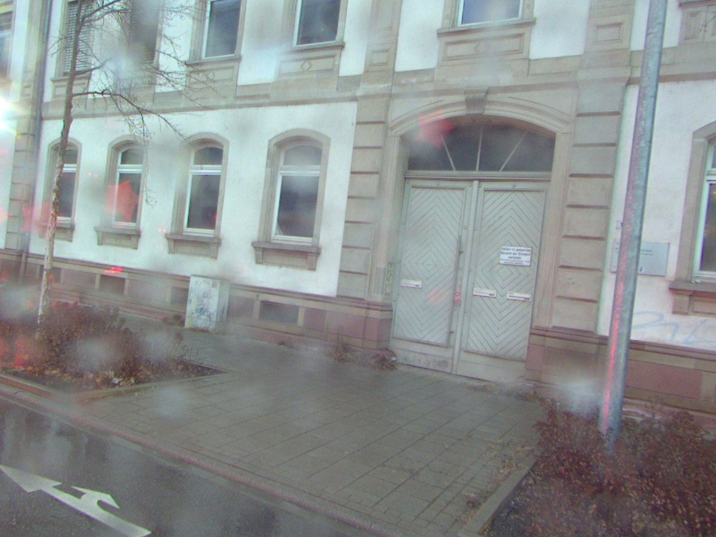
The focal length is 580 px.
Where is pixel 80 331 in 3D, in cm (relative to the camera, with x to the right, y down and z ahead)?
(-338, 73, 675)

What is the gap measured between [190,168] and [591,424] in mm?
9660

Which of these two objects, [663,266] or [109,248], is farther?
[109,248]

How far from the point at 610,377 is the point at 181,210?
8.78 metres

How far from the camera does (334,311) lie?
402 inches

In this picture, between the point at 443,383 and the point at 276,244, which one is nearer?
the point at 443,383

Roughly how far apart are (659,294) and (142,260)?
10.0m

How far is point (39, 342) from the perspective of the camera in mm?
6933

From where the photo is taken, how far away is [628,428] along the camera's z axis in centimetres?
531

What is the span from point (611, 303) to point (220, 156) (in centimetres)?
804

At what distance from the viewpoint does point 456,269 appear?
32.2 ft

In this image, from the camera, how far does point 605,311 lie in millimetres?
8359

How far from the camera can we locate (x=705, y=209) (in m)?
8.07

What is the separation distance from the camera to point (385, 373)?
29.6ft

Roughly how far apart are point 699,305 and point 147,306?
10.2 meters

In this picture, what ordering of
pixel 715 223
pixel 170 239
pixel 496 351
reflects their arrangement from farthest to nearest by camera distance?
pixel 170 239, pixel 496 351, pixel 715 223

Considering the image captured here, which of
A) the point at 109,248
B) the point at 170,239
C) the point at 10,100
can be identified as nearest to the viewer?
the point at 170,239

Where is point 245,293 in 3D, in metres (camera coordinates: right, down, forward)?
(-2.22, 0.49, 11.21)

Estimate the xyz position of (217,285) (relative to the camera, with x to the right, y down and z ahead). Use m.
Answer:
(-2.74, 0.31, 11.07)

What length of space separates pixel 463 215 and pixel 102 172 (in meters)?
8.81

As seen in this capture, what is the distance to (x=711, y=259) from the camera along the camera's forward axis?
316 inches

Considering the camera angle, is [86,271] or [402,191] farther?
[86,271]

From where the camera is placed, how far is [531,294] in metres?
9.22
